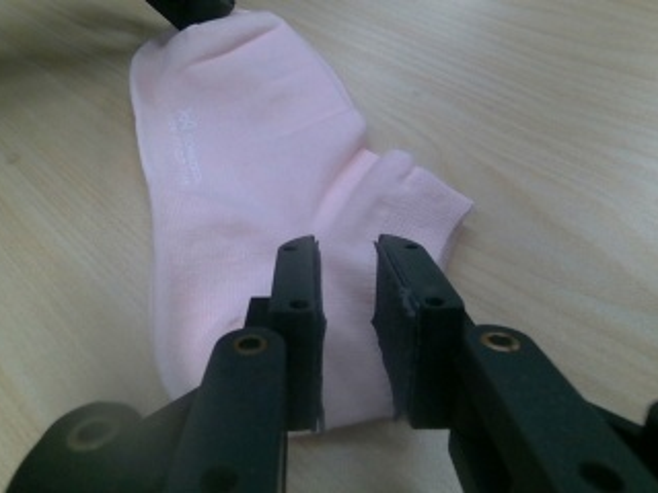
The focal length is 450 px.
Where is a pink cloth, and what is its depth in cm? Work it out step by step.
Location: (264, 173)
Endpoints: (154, 231), (470, 203)
Apparent span = √((470 - 154)² + (231 - 203)²) = 317 px
Physical span ≈ 9.7 cm
Depth = focal length × physical span / apparent span = 450 × 9.7 / 317 = 13.8 cm
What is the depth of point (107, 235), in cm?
14.9
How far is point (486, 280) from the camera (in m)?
0.132
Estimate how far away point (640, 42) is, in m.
0.197
